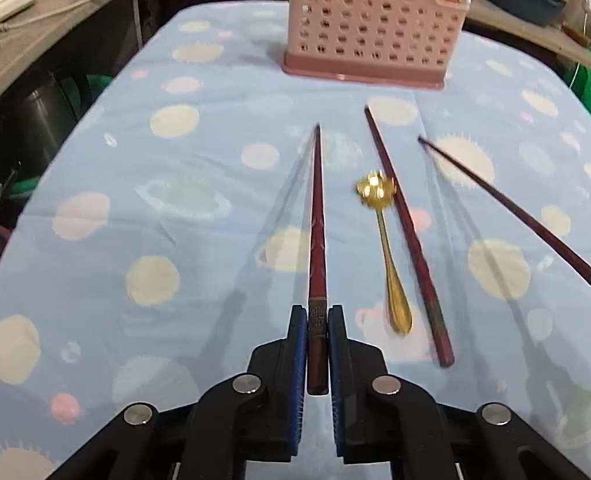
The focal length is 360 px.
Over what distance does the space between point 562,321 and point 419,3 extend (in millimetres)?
306

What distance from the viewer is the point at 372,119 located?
304mm

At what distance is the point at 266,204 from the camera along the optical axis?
24.2cm

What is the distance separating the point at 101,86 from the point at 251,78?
46.6cm

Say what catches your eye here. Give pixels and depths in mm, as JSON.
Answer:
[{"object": "gold spoon", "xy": [389, 252], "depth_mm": 225}, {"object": "loose chopstick", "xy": [406, 229], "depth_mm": 234}, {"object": "pink utensil basket", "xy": [363, 15], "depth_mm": 290}, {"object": "bench", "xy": [178, 218], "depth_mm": 230}]

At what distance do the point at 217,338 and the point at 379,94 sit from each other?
11.00 inches

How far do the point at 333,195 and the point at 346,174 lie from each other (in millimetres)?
26

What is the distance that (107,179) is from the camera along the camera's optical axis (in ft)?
0.801

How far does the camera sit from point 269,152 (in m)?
0.271

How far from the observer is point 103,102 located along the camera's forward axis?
303 millimetres

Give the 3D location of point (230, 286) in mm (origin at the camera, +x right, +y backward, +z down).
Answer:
(-38, -205, 27)

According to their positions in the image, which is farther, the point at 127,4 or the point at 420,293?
the point at 127,4

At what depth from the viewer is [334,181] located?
258mm

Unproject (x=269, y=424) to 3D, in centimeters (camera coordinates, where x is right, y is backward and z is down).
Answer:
(-0.6, -6.8, 3.9)

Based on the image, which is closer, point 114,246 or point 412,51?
point 114,246

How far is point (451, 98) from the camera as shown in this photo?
343 mm

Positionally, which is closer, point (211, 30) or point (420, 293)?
point (420, 293)

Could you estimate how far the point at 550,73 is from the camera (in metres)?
0.473
